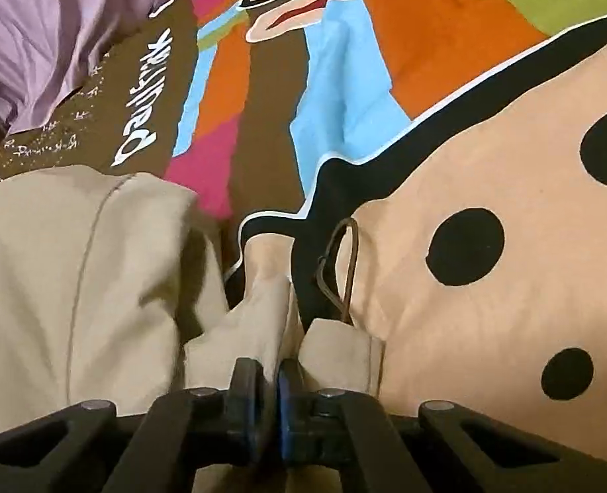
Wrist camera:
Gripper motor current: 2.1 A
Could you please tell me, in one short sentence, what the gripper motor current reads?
The gripper motor current reads 2.1 A.
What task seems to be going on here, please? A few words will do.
Handling or folding a garment
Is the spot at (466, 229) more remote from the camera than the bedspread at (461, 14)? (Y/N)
N
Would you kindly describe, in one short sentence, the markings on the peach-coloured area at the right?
It is marked with round black spots.
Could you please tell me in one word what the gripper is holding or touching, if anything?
Fabric
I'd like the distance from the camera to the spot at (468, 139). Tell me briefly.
It's 21.8 cm away.
